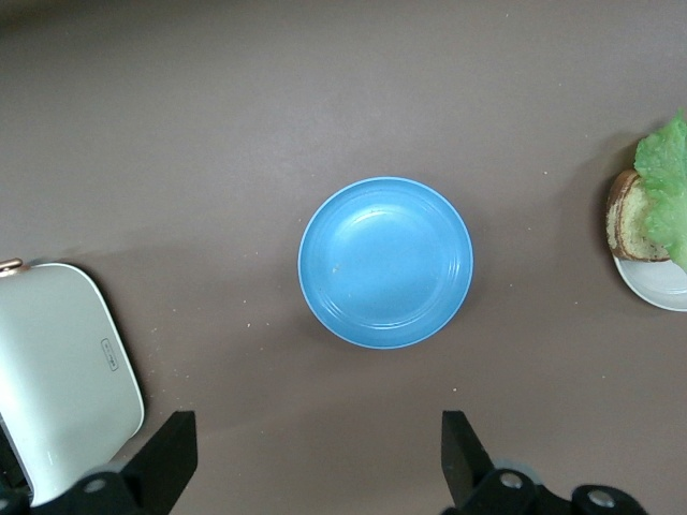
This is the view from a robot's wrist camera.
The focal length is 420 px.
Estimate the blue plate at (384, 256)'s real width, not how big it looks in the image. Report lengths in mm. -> 198
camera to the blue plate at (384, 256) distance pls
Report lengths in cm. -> 48.5
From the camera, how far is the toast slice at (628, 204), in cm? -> 44.1
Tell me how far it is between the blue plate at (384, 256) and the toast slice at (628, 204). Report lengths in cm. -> 26.7
